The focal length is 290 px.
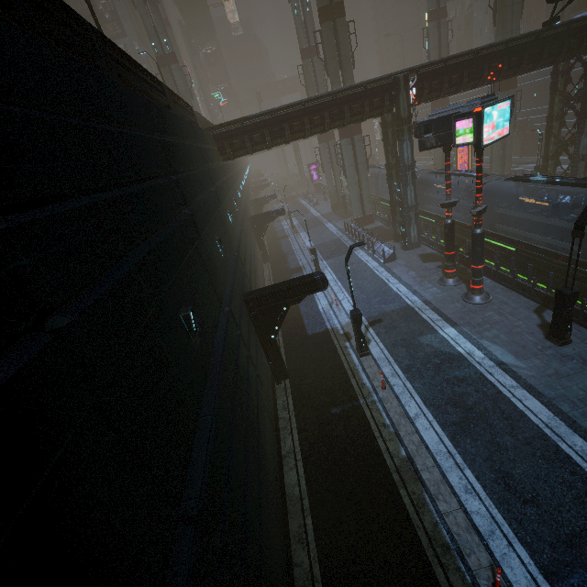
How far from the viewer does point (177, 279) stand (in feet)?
20.6

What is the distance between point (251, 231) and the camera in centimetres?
2739

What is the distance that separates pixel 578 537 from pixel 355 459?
222 inches

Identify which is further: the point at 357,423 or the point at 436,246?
the point at 436,246

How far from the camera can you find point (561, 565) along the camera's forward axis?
6.76 meters

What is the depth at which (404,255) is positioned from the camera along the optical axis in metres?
23.5

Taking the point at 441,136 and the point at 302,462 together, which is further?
the point at 441,136

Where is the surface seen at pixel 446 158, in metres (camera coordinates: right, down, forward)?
(7.92, -7.02, 15.23)

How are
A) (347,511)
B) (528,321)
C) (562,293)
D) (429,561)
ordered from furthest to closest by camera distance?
(528,321), (562,293), (347,511), (429,561)

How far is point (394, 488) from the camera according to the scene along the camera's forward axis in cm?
905

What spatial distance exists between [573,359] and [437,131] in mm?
11617

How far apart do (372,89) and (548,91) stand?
34281 millimetres

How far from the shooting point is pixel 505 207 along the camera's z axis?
17.6 meters

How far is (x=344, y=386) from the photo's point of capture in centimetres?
1316

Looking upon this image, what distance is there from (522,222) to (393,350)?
1325 centimetres

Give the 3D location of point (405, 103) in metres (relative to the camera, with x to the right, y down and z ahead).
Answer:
(7.45, -12.61, 19.45)

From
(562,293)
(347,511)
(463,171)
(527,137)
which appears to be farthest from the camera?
(527,137)

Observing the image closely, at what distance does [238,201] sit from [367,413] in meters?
20.0

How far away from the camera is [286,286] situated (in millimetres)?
12188

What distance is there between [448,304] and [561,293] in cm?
553

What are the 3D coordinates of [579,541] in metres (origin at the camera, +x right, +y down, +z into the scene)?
(6.83, 5.93, 7.02)

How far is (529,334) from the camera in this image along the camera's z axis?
13.0 metres
